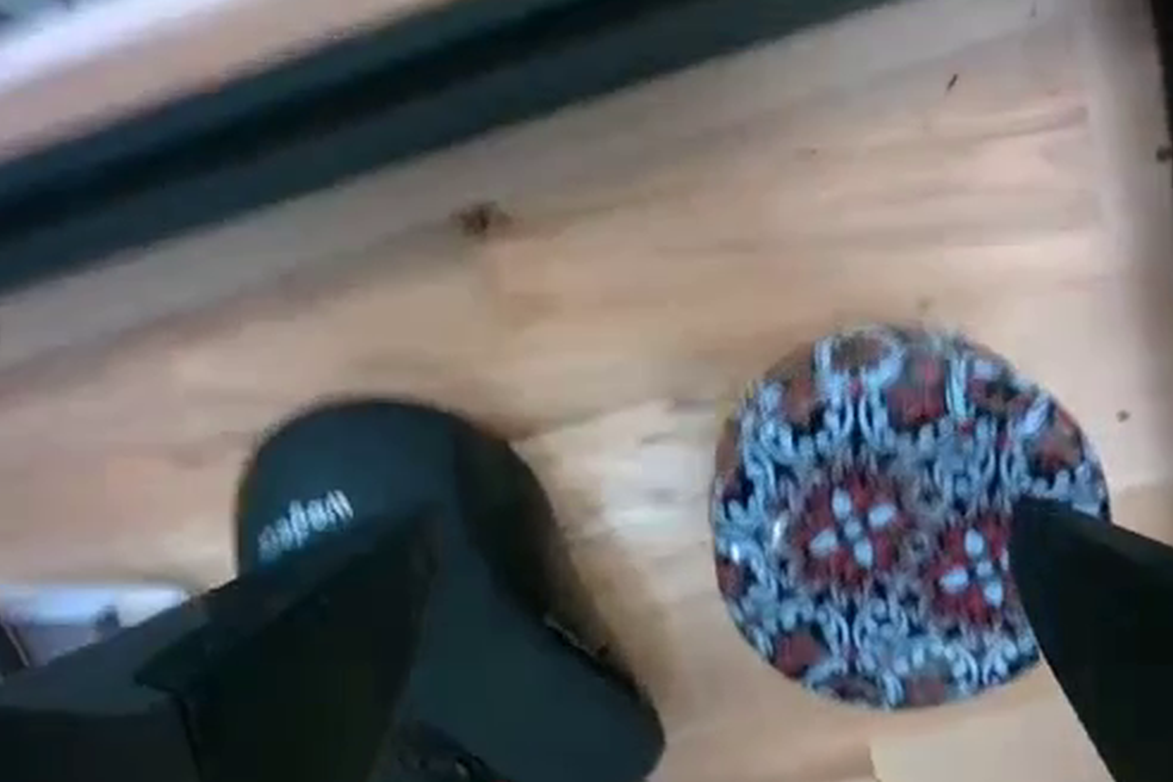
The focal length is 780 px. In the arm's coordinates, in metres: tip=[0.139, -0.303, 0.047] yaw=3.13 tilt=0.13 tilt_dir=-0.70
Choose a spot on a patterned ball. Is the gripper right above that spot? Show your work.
Patterned ball: pixel (892, 442)
Going straight down, the gripper lands at: (751, 510)
Error right in the image ≈ 0.021 m
Error up in the image ≈ 0.011 m
Image right, in the arm's axes = (cos(yaw), sin(yaw)) = (cos(3.13), sin(3.13)) = (-1.000, 0.012)
Image up, in the arm's axes = (-sin(yaw), cos(yaw)) = (-0.012, -1.000)
Move = error right · image right + error up · image up = 0.021 · (-1.000, 0.012) + 0.011 · (-0.012, -1.000) = (-0.021, -0.011) m
Target = tip + move = (0.139, -0.303) + (-0.021, -0.011) = (0.118, -0.314) m
Distance to move = √((-0.021)² + (-0.011)²) = 0.024 m
Lined up (within 0.02 m)? 0.024 ≥ 0.02, so no
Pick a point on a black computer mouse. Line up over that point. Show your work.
Black computer mouse: pixel (525, 733)
Going straight down, the gripper lands at: (751, 510)
Error right in the image ≈ -0.040 m
Error up in the image ≈ -0.051 m
Image right, in the arm's axes = (cos(yaw), sin(yaw)) = (cos(3.13), sin(3.13)) = (-1.000, 0.012)
Image up, in the arm's axes = (-sin(yaw), cos(yaw)) = (-0.012, -1.000)
Move = error right · image right + error up · image up = -0.040 · (-1.000, 0.012) + (-0.051) · (-0.012, -1.000) = (0.041, 0.051) m
Target = tip + move = (0.139, -0.303) + (0.041, 0.051) = (0.180, -0.252) m
Distance to move = √(0.041² + 0.051²) = 0.065 m
Lined up to begin with (within 0.02 m)? 0.065 ≥ 0.02, so no
